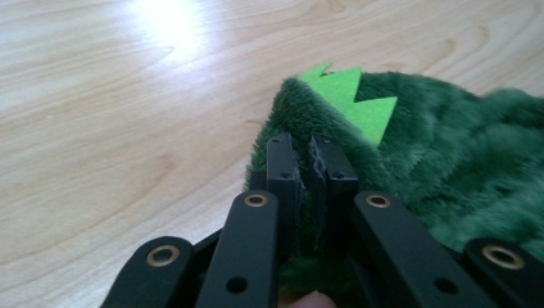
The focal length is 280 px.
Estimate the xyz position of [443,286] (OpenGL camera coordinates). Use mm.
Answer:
(29, -23, -47)

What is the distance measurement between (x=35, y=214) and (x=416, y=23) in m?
0.225

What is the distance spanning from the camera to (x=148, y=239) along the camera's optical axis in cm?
9.6

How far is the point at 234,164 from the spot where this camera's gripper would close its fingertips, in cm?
2.6

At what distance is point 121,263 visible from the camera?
0.092m

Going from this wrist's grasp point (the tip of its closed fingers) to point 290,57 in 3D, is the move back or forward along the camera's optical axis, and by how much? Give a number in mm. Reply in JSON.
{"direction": "forward", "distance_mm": 40}

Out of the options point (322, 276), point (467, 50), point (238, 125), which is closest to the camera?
point (322, 276)

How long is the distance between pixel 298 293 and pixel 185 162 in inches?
2.59

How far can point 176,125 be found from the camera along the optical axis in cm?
12.2

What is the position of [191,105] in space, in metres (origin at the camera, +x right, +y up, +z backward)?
(-0.036, 0.022, -0.128)

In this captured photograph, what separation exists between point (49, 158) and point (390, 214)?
0.123m

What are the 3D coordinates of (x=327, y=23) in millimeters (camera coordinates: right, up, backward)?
(35, 80, -171)

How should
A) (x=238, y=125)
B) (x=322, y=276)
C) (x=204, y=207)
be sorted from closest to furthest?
(x=322, y=276) < (x=204, y=207) < (x=238, y=125)

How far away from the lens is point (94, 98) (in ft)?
0.410

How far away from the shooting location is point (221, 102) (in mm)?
131

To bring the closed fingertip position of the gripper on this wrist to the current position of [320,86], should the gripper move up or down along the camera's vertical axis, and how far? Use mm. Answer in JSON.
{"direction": "up", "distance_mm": 31}

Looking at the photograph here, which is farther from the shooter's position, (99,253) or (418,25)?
(418,25)

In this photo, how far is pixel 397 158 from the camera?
93 millimetres

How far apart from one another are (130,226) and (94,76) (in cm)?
7.9

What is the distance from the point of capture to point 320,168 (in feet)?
0.263

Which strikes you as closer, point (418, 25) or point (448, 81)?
point (448, 81)

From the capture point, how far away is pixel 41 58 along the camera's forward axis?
13.4 cm

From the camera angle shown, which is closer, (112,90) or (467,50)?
(112,90)

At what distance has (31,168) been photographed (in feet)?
0.345

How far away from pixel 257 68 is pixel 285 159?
79 millimetres

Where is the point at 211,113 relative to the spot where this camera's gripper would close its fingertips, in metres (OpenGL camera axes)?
(-0.038, 0.025, -0.015)

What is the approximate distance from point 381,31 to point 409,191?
0.410 ft
